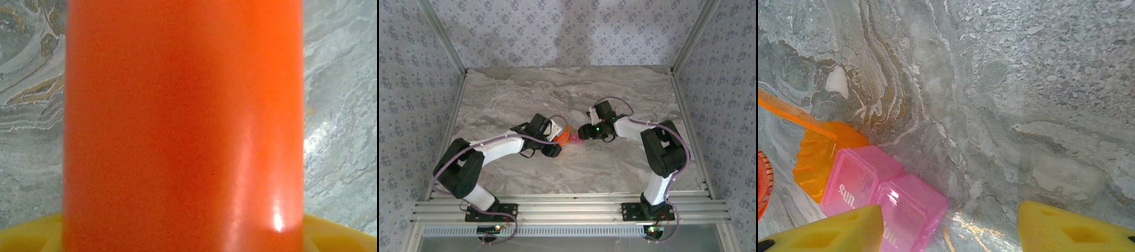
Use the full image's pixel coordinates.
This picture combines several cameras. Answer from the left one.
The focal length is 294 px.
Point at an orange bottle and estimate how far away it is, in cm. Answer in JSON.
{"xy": [183, 119], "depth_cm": 5.3}
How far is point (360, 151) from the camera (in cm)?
14.4
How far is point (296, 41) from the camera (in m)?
0.064
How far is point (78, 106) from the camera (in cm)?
6.0
